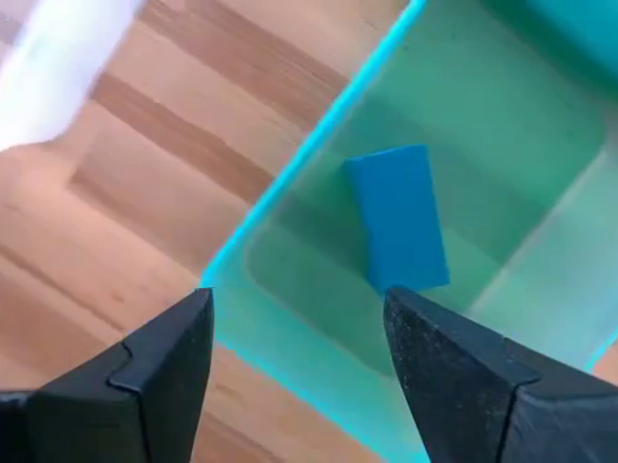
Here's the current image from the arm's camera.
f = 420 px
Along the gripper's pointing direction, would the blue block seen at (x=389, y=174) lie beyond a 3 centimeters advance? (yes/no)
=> yes
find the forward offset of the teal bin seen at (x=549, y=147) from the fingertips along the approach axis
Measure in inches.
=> 4.3 inches
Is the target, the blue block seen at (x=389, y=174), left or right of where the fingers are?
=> right
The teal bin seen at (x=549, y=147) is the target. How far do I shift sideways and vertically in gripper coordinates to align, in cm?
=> 13.0 centimeters to the right; 2.4 centimeters up
